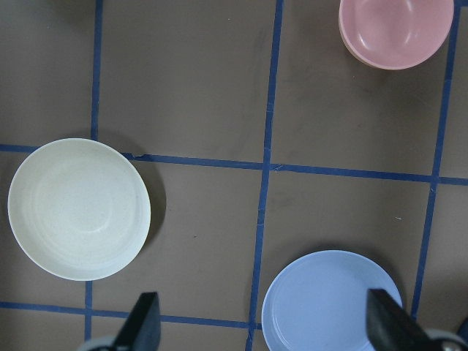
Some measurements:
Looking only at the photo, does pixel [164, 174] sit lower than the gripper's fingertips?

no

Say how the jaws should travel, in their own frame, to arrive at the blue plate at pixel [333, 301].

13.1 cm to the right; 16.4 cm down; 32.3 cm forward

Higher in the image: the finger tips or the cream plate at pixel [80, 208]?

the cream plate at pixel [80, 208]

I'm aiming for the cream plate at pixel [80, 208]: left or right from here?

left

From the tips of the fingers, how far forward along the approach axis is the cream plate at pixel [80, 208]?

approximately 32.9 cm

